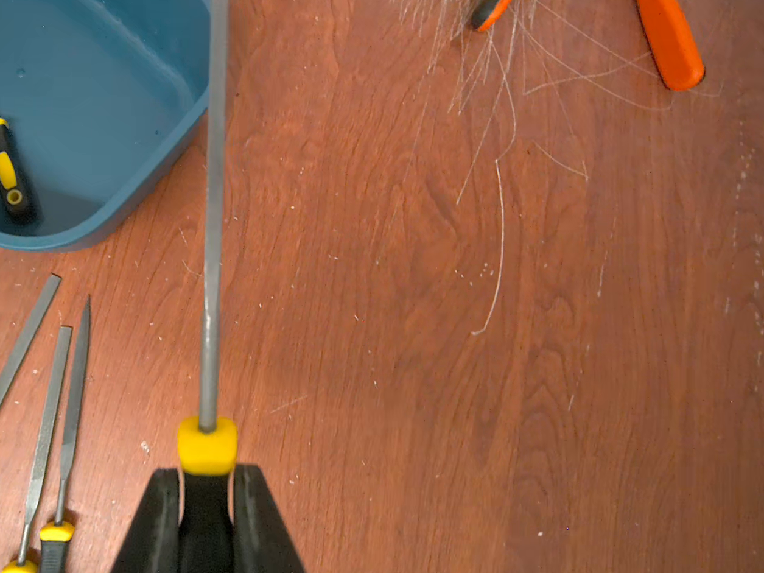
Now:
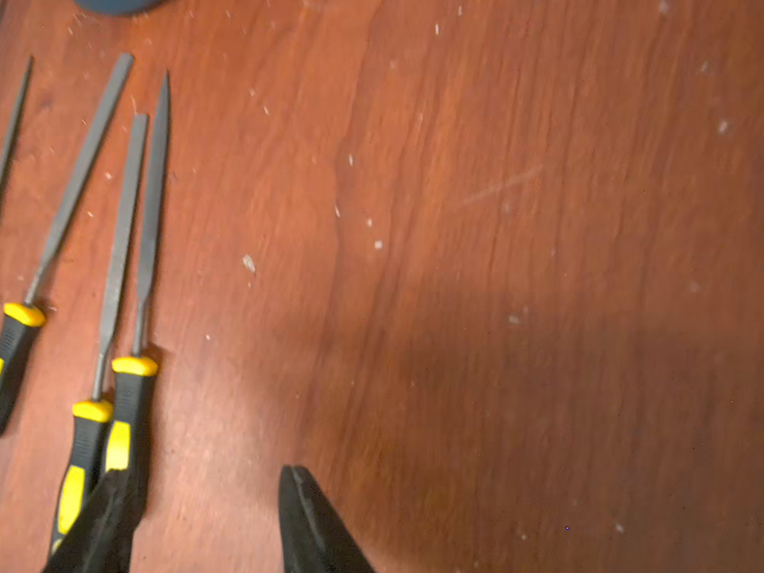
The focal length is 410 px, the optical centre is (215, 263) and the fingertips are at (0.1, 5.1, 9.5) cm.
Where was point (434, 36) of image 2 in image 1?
[259, 309]
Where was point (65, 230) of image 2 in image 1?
out of view
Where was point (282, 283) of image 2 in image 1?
[167, 460]
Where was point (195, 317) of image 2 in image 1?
[104, 487]
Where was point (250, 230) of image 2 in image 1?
[147, 422]
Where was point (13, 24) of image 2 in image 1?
out of view
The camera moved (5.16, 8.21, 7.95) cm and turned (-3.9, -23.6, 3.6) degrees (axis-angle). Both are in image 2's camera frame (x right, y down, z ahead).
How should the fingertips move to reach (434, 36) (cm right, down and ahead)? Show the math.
Match in image 1: (259, 309)
Lens distortion: small, but non-square pixels can throw off triangulation
Depth by eye ≈ 14.9 cm
Right of the camera ≈ 8.0 cm
Down from the camera ≈ -7.7 cm
Offset = (right, down, depth) - fingertips = (8.0, -7.7, 14.9) - (0.1, 5.1, 9.5) = (7.9, -12.8, 5.4) cm
Between the fingers? no
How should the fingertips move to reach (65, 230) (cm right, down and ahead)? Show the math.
Match in image 1: out of view, so can't triangulate
Depth by eye ≈ 18.9 cm
Right of the camera = (x - centre x) × depth / focal length = (65 - 215) × 18.9 / 410 = -6.9 cm
Down from the camera = (y - centre y) × depth / focal length = (230 - 263) × 18.9 / 410 = -1.5 cm
Offset = (right, down, depth) - fingertips = (-6.9, -1.5, 18.9) - (0.1, 5.1, 9.5) = (-7.0, -6.6, 9.4) cm
Between the fingers? no
